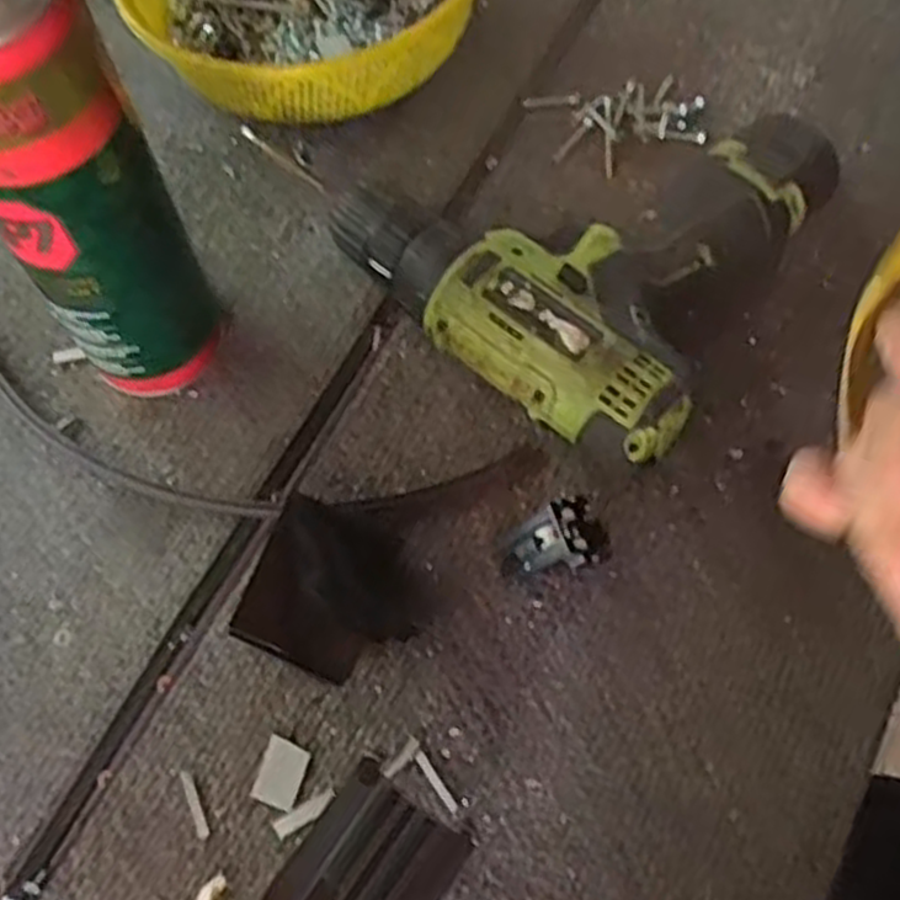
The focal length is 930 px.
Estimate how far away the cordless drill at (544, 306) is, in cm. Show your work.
Edge pixels: (341, 252), (839, 163)
True size ≈ 23.5 cm
Size in pixels = √((839 - 341)² + (252 - 163)²) = 506 px
Distance from the camera = focal length × true size / size in pixels = 930 × 23.5 / 506 = 43.2 cm
